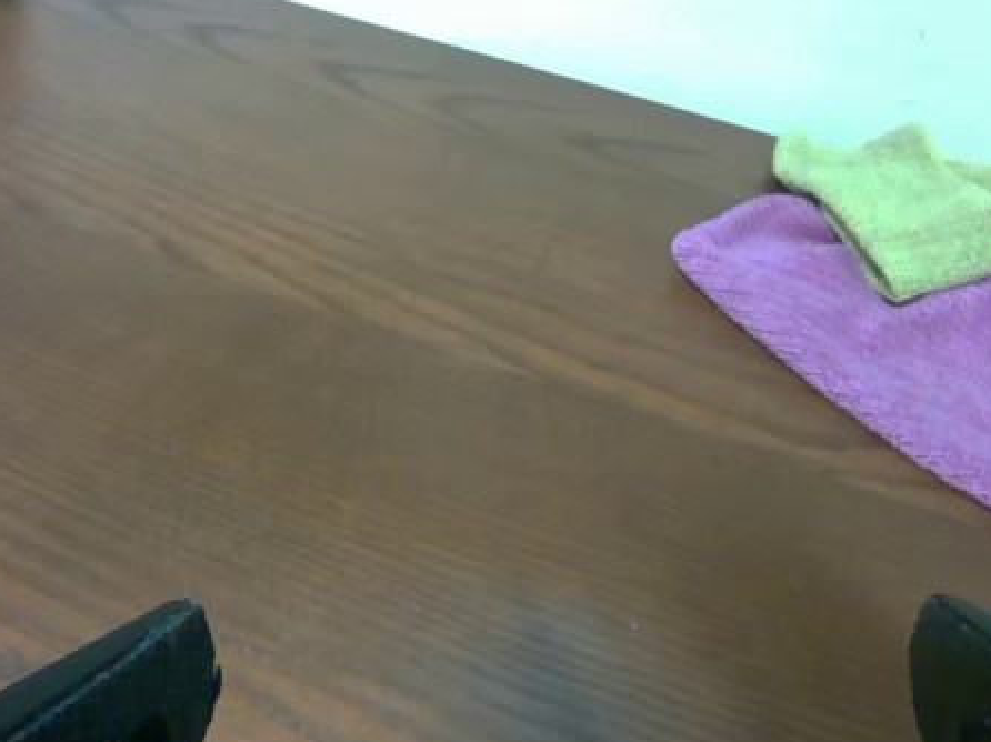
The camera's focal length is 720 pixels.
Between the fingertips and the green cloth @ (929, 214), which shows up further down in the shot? The fingertips
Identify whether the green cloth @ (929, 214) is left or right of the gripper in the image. Right
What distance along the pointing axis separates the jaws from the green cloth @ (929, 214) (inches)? 13.2 inches
